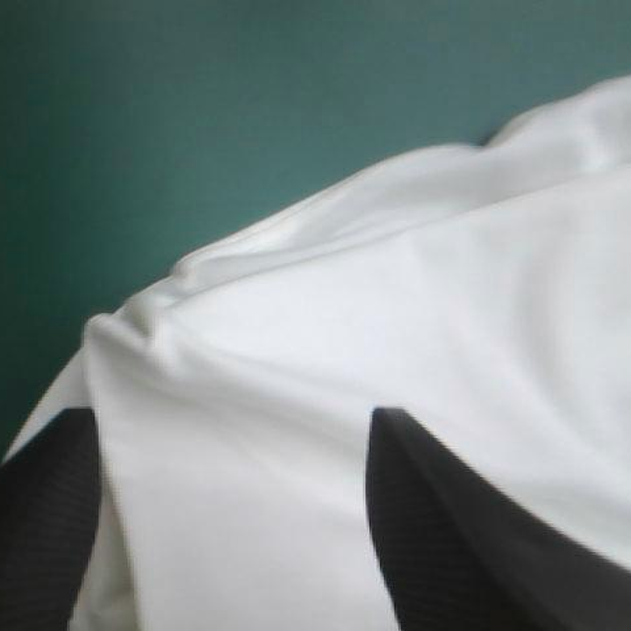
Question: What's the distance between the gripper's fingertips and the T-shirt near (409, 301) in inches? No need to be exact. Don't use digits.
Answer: Five inches

